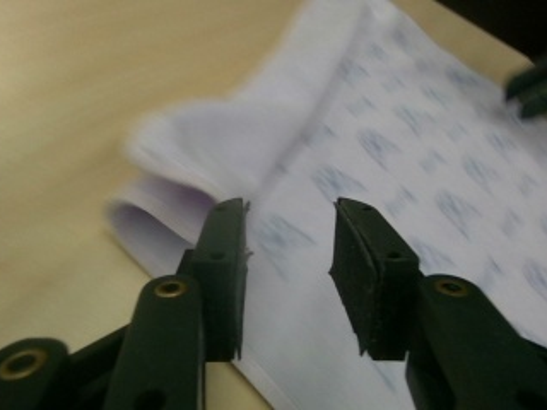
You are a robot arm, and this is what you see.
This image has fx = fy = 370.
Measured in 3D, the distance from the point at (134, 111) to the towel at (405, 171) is 17.2 cm.
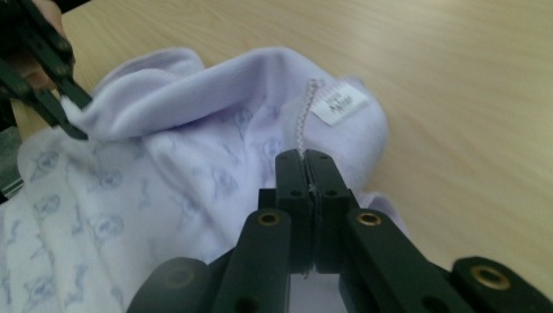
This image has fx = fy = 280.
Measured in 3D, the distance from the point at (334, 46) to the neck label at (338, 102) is 12.6 cm.
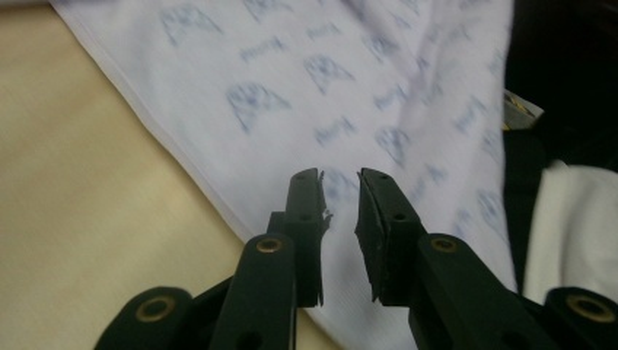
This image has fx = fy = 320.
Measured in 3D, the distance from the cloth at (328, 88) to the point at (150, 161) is 10.7 cm.
